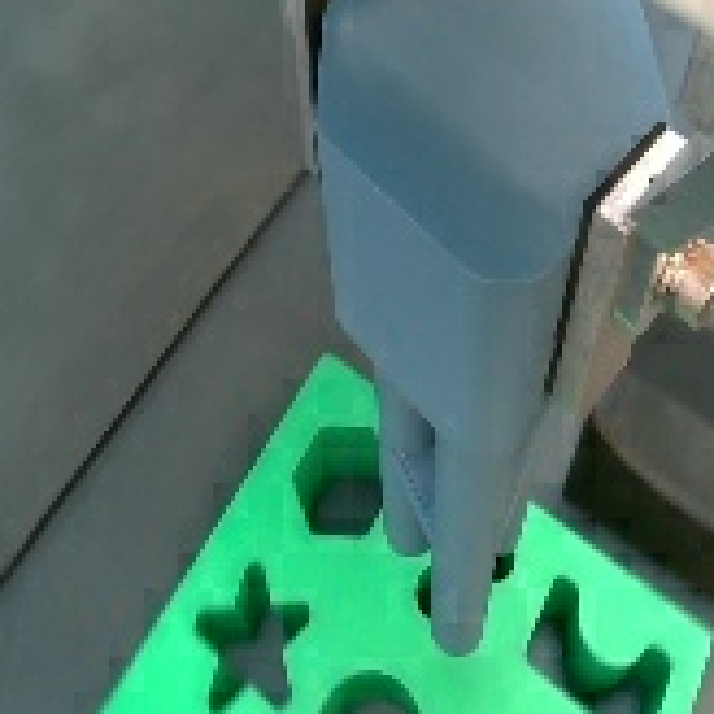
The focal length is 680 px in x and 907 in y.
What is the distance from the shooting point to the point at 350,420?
377 mm

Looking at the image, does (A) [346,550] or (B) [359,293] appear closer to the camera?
(B) [359,293]

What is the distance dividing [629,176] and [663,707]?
248mm

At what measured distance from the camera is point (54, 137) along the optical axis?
16.43 inches

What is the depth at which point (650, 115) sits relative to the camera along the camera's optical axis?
0.131 metres

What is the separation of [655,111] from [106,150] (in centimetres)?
37.4

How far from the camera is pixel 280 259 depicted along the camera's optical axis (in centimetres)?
49.2

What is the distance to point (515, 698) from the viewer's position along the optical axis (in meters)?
0.310

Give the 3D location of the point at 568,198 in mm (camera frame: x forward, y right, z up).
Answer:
(128, 40, 23)

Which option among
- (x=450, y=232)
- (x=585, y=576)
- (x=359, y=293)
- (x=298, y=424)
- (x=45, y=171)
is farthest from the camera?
(x=45, y=171)

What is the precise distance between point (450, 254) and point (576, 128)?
33 millimetres

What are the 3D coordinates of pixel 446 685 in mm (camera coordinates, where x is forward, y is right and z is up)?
(316, 42, -116)

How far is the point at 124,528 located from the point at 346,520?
0.134m

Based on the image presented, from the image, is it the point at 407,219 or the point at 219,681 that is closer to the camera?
the point at 407,219

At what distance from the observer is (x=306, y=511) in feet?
1.298

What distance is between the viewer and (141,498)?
42.4cm

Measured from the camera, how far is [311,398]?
385 mm

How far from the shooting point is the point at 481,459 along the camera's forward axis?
6.49 inches

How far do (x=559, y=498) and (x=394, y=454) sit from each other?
0.713 feet

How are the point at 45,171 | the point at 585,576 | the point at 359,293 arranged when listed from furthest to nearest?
1. the point at 45,171
2. the point at 585,576
3. the point at 359,293

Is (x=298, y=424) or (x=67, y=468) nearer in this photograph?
(x=298, y=424)

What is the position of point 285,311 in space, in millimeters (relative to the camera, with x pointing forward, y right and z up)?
(473, -48, 23)

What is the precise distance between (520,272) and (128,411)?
14.69 inches
